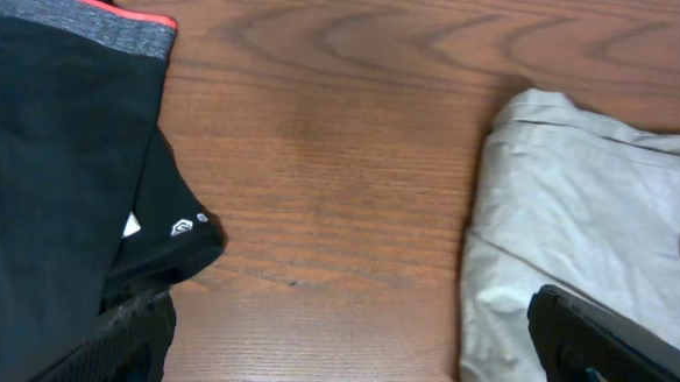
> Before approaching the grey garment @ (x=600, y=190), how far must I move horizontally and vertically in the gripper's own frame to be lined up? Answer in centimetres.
23.8 cm right and 10.3 cm down
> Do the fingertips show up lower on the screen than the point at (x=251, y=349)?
no
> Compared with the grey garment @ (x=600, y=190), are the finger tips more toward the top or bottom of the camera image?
bottom
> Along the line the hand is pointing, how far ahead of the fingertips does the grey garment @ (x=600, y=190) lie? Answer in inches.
9.8 in
